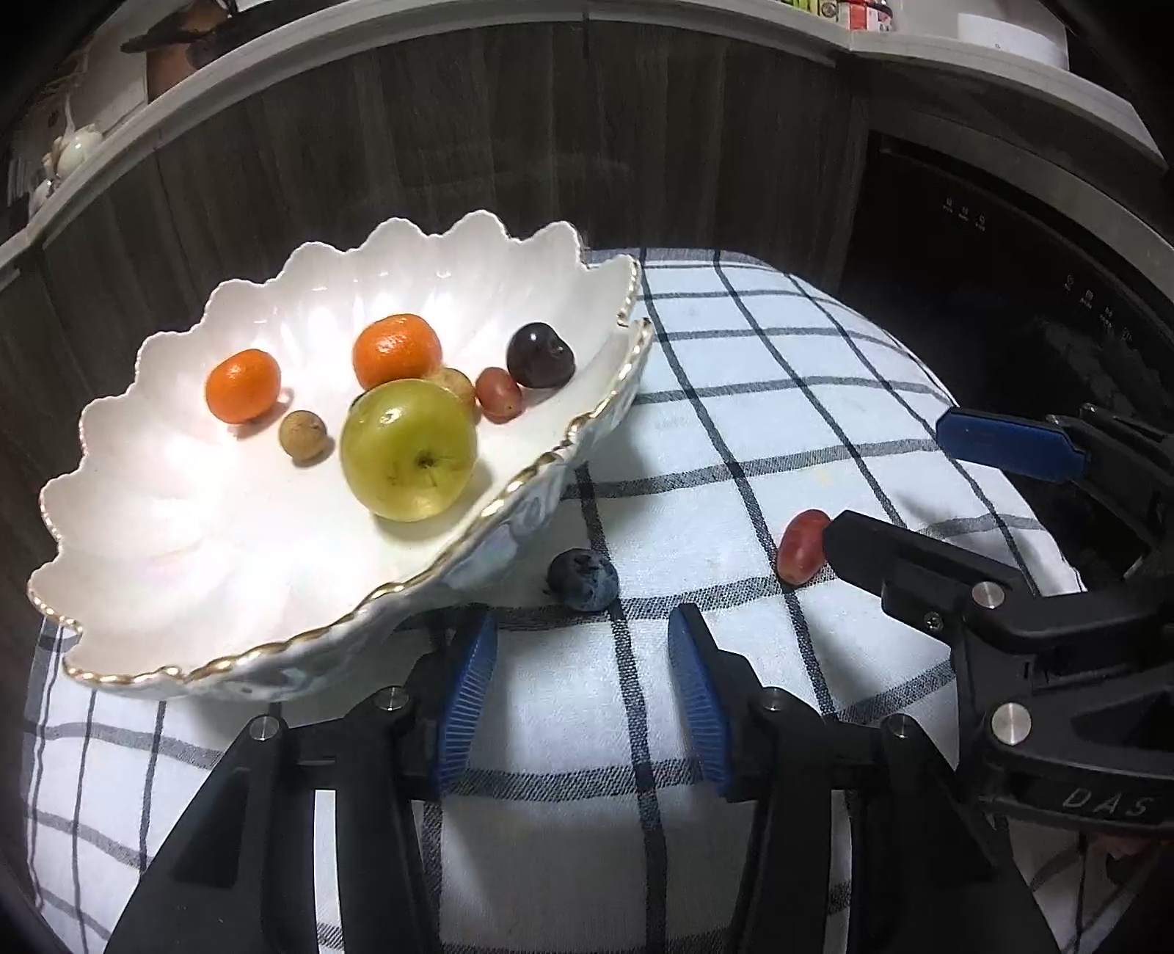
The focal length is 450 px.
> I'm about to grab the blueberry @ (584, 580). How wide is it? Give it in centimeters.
2.2 centimeters
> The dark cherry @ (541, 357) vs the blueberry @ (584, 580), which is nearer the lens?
the blueberry
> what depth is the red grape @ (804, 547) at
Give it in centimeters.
13.5 centimeters
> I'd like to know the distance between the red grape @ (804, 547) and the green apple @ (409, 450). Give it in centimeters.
12.9 centimeters
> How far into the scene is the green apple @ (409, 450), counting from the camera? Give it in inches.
5.1 inches
